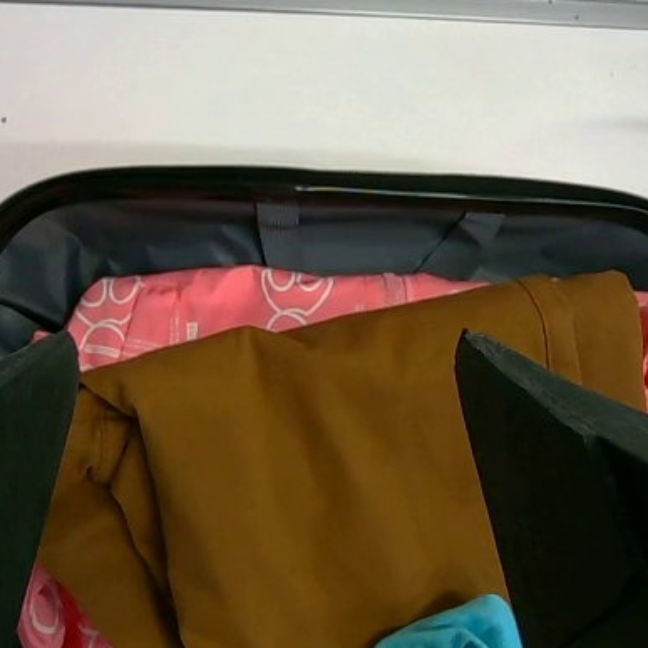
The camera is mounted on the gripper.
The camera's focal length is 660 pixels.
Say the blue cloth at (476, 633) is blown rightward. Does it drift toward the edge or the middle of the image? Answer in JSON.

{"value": "the edge"}

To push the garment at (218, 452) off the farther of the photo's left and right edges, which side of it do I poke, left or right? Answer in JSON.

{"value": "left"}

